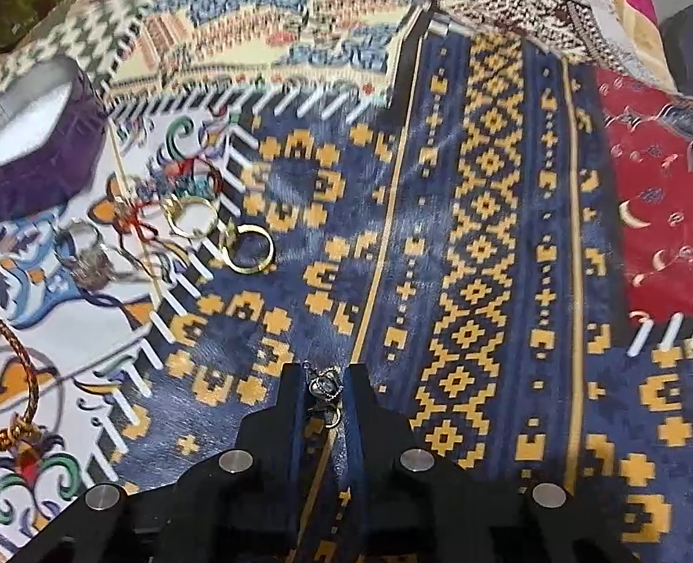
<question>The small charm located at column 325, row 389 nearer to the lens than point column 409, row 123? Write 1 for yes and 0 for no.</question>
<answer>1</answer>
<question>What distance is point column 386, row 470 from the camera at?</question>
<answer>About 7.9cm.</answer>
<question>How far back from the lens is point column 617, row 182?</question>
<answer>About 14.0cm.</answer>
